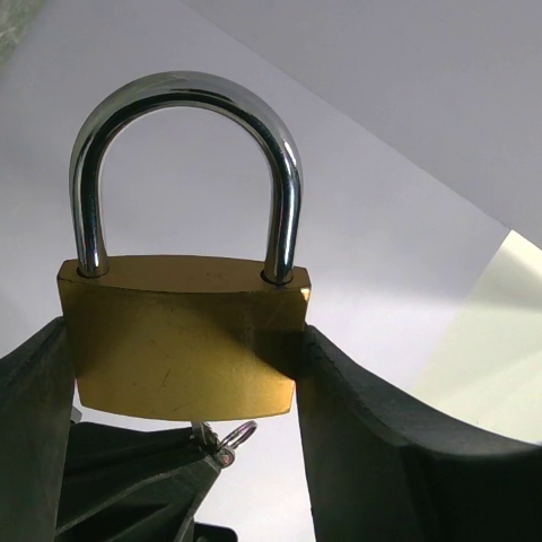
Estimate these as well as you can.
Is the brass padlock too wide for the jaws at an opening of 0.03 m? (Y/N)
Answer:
Y.
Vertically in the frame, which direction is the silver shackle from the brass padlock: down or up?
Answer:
up
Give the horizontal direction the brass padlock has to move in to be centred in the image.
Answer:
right
